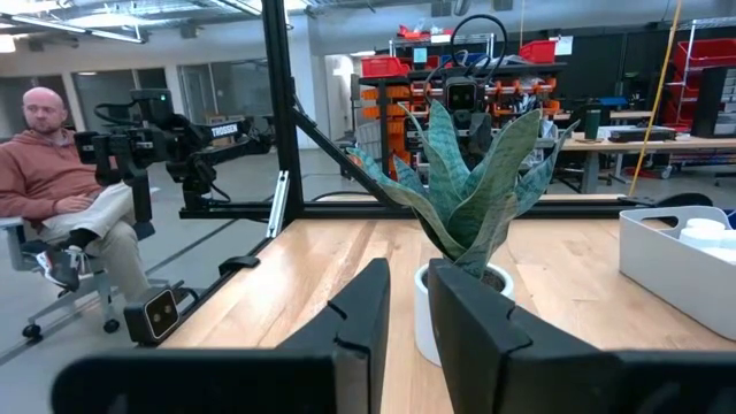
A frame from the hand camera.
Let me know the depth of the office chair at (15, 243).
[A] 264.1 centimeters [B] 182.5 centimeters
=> B
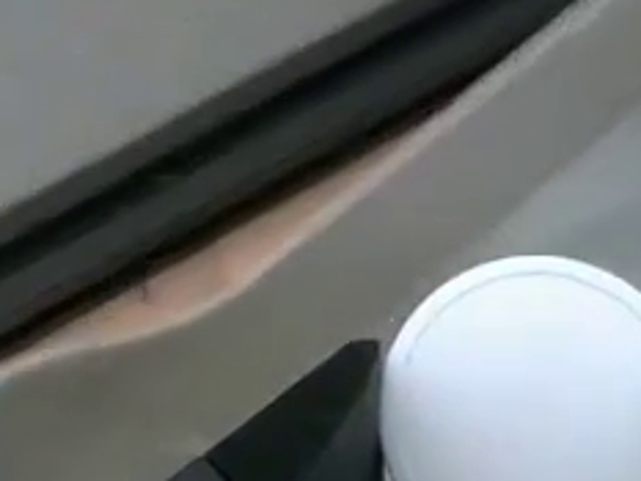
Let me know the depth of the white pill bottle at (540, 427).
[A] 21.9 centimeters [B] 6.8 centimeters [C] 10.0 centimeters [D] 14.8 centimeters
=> C
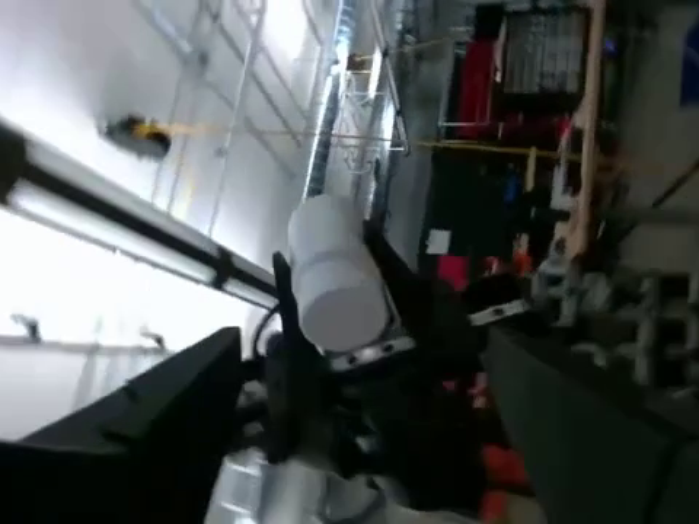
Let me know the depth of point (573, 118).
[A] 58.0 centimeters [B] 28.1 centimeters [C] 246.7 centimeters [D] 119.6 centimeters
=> C
